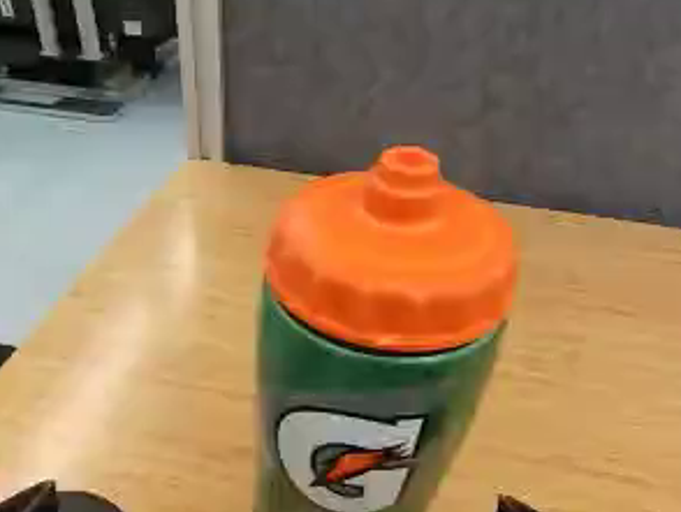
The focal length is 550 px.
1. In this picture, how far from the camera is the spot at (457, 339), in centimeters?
Roughly 14.2cm.
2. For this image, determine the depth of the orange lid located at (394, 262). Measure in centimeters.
Roughly 14.0cm.
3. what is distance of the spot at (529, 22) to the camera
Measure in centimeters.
Roughly 60.4cm.
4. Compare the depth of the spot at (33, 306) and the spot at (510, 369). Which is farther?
The spot at (33, 306).
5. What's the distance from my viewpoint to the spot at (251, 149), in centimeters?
Roughly 71.9cm.
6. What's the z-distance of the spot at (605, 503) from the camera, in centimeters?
Roughly 32.4cm.
